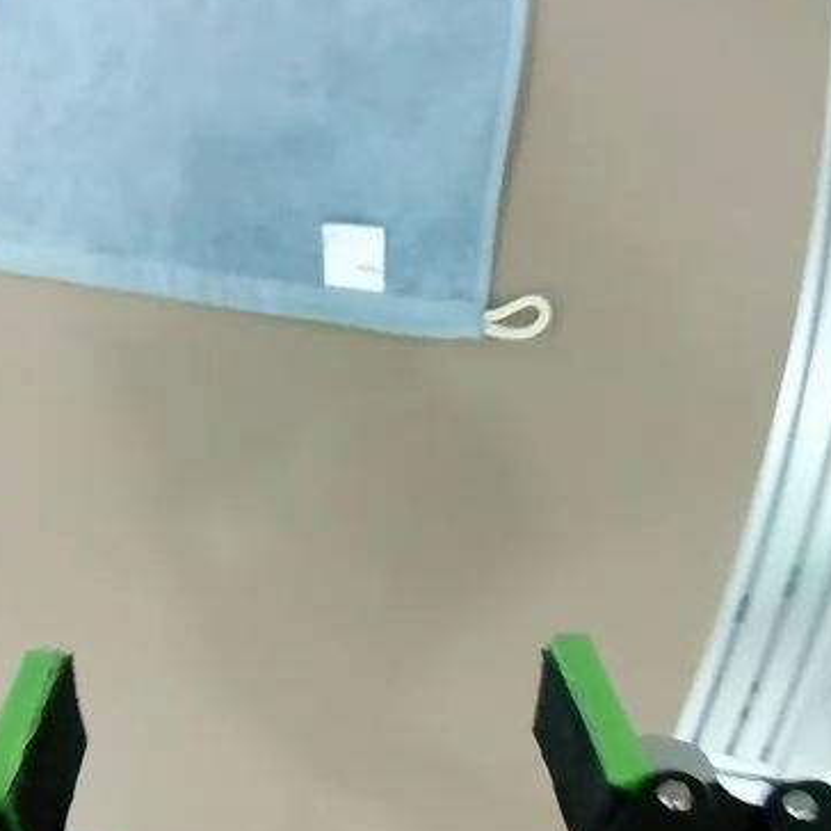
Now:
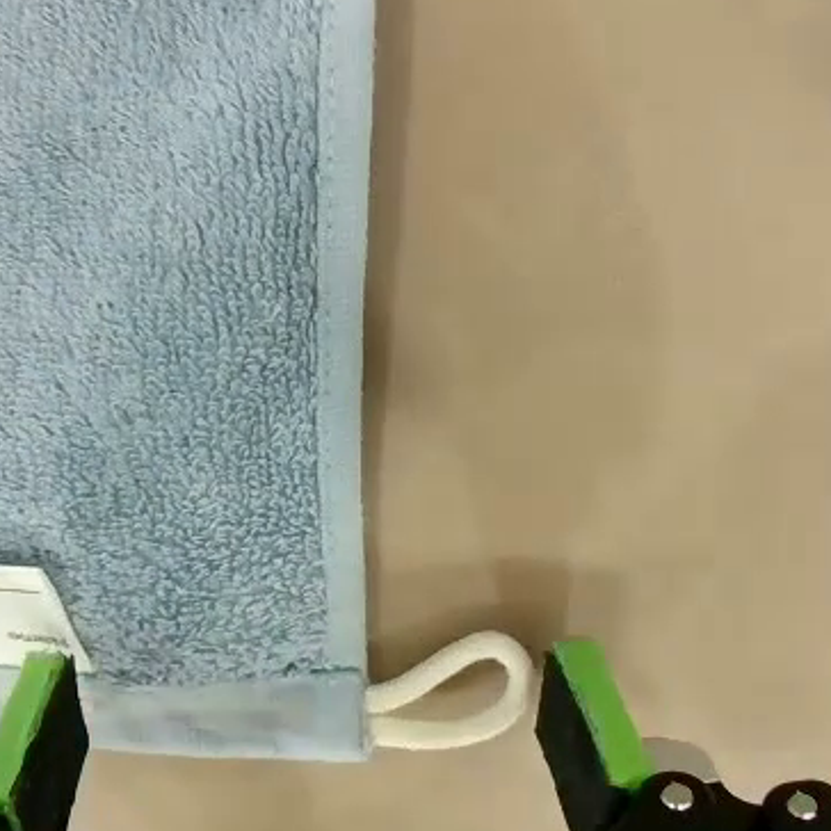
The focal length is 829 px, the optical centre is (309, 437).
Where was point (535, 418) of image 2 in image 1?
[557, 209]
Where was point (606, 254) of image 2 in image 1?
[584, 158]
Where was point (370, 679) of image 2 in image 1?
[487, 307]
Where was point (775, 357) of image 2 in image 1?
[647, 201]
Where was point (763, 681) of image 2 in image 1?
[653, 348]
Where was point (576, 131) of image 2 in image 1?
[577, 118]
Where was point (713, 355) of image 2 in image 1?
[622, 197]
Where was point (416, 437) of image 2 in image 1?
[516, 210]
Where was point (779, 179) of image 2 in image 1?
[649, 140]
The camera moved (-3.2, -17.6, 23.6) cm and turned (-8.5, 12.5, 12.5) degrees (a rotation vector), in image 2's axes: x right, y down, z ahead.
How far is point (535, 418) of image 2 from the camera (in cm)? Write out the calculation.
Match in image 1: (557, 209)
Lens distortion: too large to triangulate
Depth by eye ~ 13.2 cm
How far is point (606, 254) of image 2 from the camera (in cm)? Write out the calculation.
Match in image 1: (584, 158)
Lens distortion: too large to triangulate
Depth by eye ~ 12.2 cm
